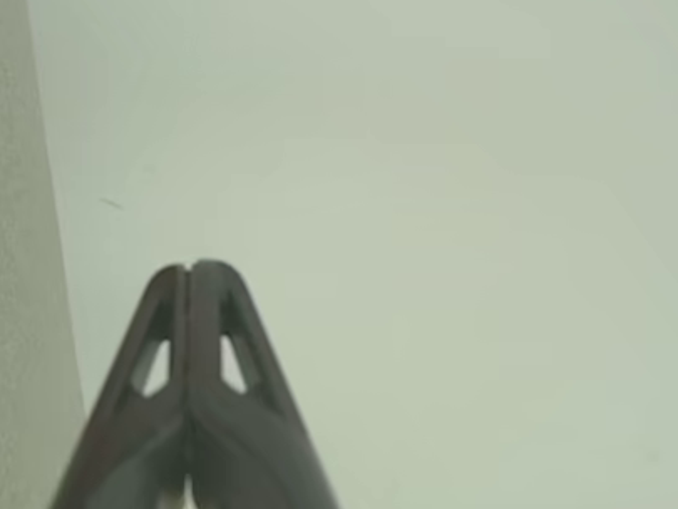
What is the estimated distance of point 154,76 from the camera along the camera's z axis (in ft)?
1.75

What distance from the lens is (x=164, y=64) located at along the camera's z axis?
533 millimetres

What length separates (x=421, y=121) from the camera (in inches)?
21.98

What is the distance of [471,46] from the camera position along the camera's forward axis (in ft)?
1.79
